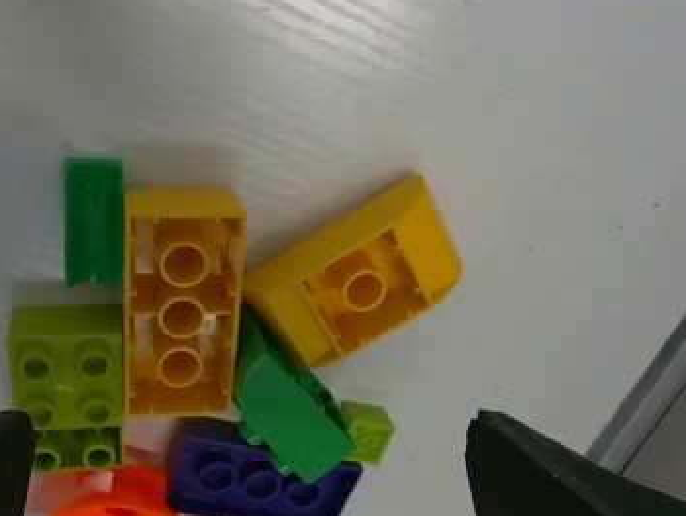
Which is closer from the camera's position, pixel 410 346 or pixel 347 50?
pixel 347 50

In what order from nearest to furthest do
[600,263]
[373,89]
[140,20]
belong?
1. [140,20]
2. [373,89]
3. [600,263]

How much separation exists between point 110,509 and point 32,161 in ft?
0.36

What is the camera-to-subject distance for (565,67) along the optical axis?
9.33 inches

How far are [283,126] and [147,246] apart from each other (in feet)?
0.17

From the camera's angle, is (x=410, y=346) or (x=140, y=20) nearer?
(x=140, y=20)

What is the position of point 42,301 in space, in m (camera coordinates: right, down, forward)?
(-0.088, 0.012, 0.219)

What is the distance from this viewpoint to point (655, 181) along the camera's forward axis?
0.26 m

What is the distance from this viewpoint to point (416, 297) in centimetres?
23.0

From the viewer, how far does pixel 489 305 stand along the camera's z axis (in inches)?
10.38

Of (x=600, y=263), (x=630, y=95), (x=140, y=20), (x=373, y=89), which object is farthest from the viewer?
(x=600, y=263)

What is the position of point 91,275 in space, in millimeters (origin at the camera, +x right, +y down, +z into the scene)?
(-69, 5, 205)

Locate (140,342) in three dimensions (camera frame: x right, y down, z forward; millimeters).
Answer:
(-58, 24, 216)

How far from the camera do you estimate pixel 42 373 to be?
0.21m

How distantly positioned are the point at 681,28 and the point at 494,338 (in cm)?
10.9

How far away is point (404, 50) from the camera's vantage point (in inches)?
8.69

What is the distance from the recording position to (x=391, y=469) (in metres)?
0.28

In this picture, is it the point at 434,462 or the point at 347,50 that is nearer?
the point at 347,50

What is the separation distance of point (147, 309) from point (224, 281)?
22mm

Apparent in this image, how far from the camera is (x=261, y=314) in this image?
0.23 meters

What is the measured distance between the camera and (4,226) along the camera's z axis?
0.21 meters

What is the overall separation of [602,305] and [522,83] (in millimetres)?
88

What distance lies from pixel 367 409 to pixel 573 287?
81mm
